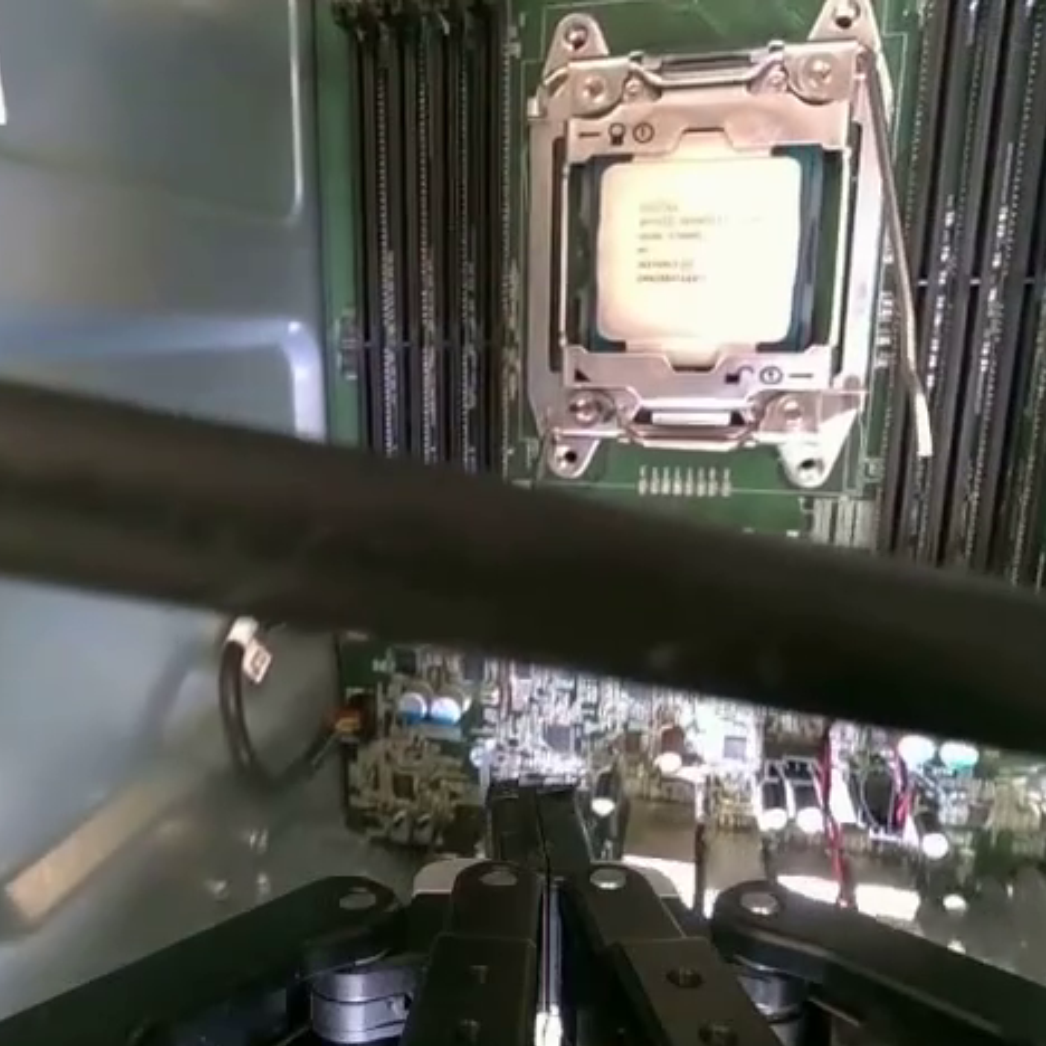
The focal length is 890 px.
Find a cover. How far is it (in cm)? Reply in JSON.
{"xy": [559, 249], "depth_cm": 20.2}
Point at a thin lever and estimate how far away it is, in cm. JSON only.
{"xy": [895, 249], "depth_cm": 18.7}
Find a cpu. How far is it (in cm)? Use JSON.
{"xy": [711, 235], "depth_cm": 19.1}
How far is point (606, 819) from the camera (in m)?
0.23
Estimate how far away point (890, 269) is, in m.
0.19
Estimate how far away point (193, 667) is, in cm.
18.2
